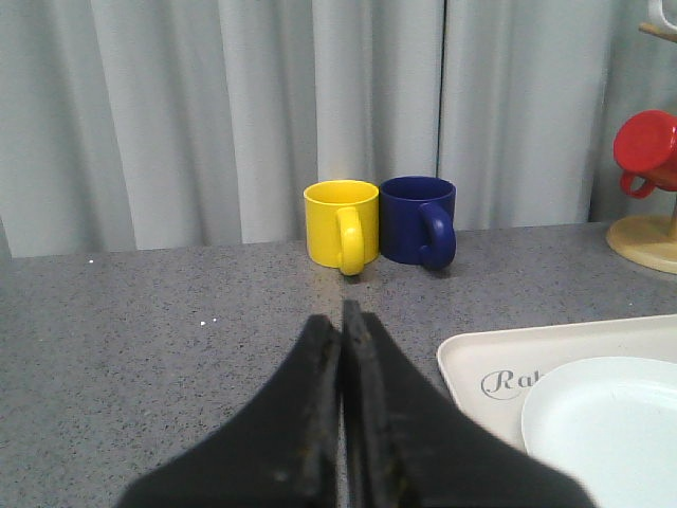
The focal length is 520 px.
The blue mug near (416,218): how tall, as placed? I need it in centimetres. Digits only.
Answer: 8.0
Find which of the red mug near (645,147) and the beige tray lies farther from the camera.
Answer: red mug
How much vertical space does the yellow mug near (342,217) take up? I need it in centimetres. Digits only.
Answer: 7.9
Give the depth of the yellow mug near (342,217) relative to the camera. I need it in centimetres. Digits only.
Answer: 56.1
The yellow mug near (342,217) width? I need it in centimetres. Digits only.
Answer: 8.3
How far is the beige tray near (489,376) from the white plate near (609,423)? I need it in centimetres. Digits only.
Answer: 8.8
